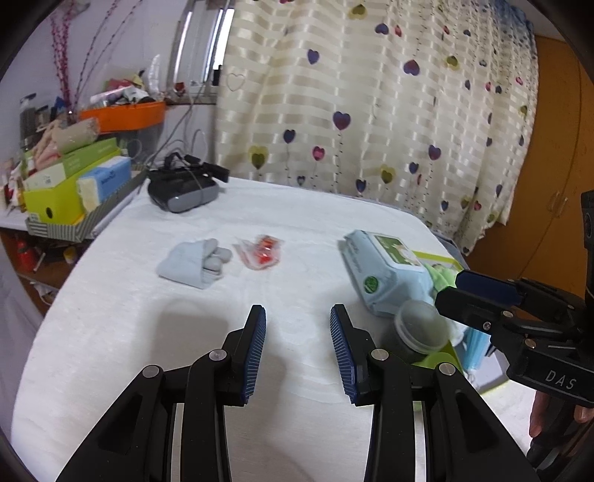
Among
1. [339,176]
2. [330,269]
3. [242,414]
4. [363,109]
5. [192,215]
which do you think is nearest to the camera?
[242,414]

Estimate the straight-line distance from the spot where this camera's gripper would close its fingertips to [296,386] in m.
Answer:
0.116

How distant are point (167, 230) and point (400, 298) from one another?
0.365 m

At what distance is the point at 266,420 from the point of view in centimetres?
16.1

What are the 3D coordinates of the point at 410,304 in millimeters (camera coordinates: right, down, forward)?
(128, 60, 230)

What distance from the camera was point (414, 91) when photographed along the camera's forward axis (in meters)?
0.557

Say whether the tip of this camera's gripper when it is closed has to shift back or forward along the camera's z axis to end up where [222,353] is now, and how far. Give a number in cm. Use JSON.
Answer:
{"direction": "back", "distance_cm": 5.2}

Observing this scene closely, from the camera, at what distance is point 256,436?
146 millimetres

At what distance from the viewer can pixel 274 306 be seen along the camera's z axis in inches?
10.67

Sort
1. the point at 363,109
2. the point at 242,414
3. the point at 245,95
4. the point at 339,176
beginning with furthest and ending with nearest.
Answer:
the point at 339,176 → the point at 363,109 → the point at 245,95 → the point at 242,414

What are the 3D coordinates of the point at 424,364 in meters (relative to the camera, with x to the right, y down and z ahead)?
(0.121, 0.106, 0.173)

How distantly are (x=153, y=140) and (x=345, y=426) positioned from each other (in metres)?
0.882

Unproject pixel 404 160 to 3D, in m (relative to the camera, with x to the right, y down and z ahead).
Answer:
(0.395, -0.335, 0.722)

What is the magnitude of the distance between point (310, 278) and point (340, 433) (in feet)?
0.693

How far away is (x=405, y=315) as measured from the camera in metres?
0.220

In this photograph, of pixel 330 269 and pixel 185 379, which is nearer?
pixel 185 379

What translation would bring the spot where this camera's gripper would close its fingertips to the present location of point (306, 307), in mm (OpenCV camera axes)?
(13, 35, 149)

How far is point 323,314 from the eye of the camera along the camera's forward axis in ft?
0.906

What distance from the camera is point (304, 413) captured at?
17.3 cm

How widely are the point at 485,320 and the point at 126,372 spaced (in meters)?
0.288

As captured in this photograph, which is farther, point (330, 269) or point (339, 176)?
point (339, 176)

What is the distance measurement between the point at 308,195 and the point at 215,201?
0.756 feet

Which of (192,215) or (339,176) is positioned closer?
(192,215)

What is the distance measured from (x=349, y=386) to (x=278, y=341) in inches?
6.78

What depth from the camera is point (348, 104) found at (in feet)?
2.014

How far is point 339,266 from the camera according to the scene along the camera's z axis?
36.0cm

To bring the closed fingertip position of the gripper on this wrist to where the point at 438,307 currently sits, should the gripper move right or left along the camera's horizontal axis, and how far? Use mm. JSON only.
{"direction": "right", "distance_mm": 88}
